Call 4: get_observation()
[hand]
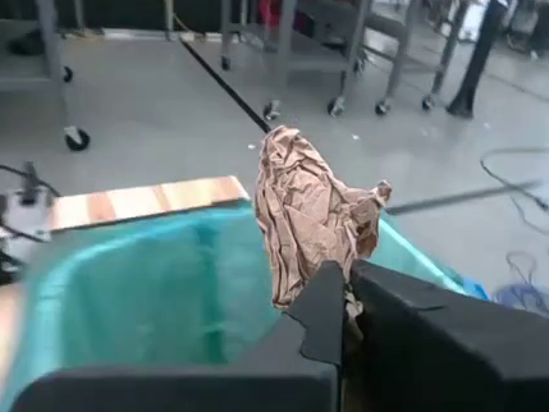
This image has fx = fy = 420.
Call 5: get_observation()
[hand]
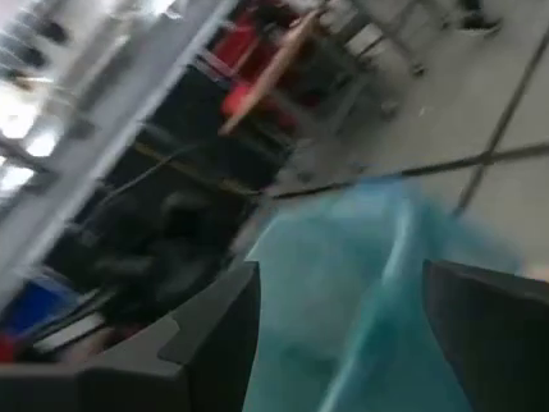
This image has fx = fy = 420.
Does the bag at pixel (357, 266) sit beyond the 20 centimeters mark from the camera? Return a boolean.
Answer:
True
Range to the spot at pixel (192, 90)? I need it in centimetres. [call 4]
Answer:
320 centimeters.
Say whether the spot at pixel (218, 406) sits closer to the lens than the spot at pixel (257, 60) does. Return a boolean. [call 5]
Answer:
True
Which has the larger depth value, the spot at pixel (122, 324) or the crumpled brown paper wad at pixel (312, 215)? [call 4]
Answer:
The spot at pixel (122, 324).
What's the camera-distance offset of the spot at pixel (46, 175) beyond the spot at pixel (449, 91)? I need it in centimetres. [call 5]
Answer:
146 centimeters.
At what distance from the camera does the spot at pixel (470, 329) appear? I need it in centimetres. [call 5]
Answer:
8 centimeters.
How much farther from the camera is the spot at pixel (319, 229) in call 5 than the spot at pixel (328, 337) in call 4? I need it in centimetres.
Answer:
25 centimeters.
